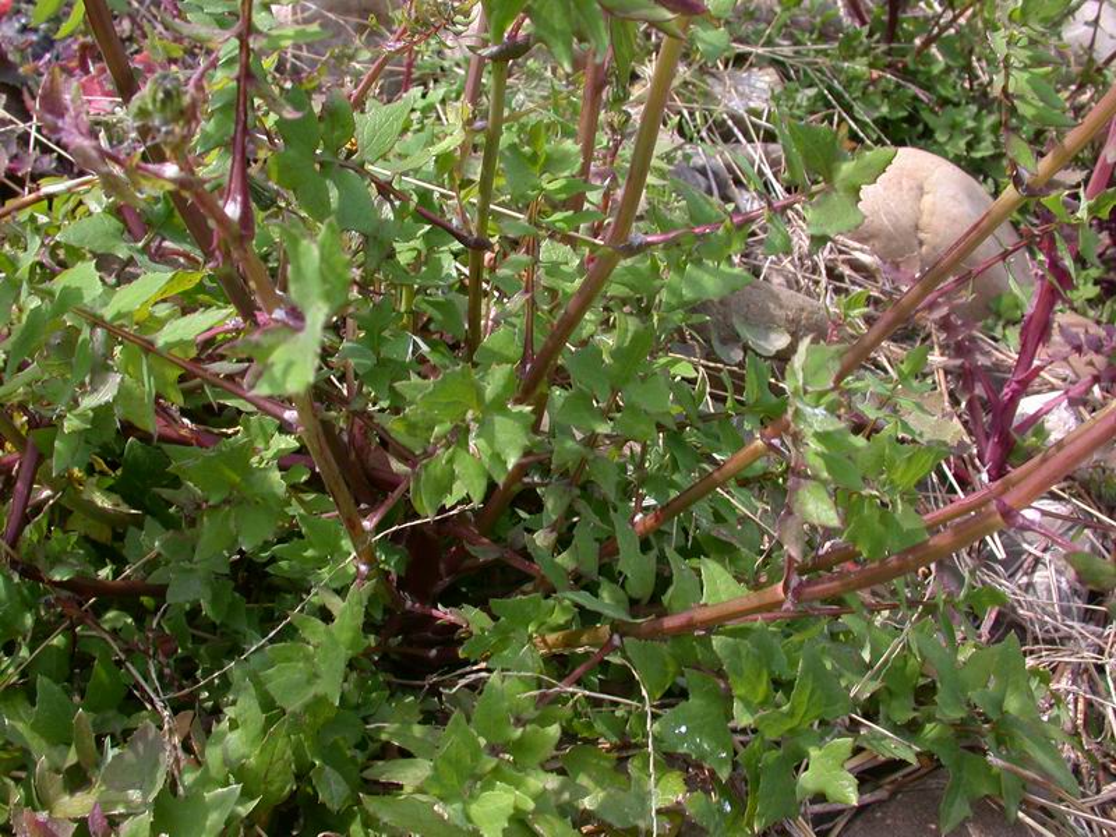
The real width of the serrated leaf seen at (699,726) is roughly 3 cm.
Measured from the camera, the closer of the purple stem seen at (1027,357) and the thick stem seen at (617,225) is the thick stem.
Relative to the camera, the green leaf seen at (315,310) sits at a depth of 56 cm.
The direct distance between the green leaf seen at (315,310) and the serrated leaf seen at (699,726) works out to 28 cm.
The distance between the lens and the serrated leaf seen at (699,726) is 74 cm.
